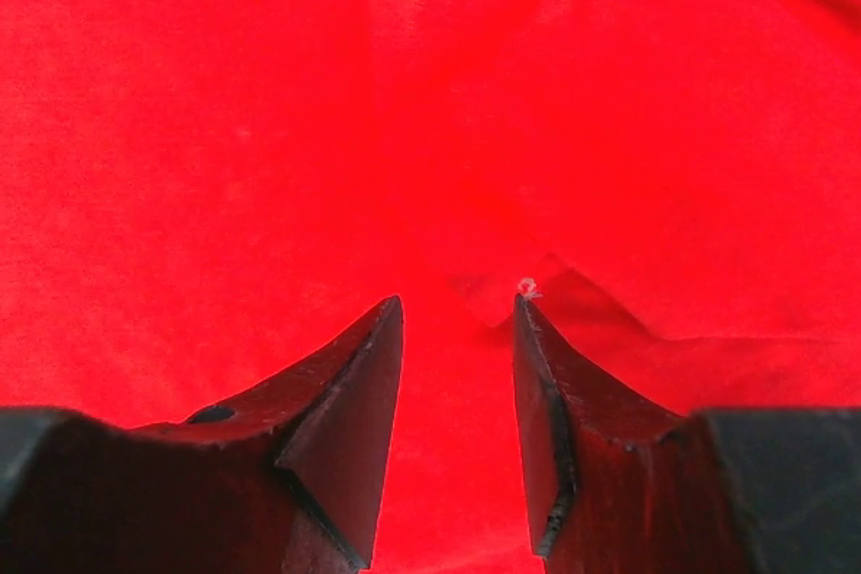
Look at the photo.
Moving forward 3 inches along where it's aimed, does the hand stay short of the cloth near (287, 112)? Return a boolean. false
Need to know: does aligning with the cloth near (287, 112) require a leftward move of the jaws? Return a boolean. true
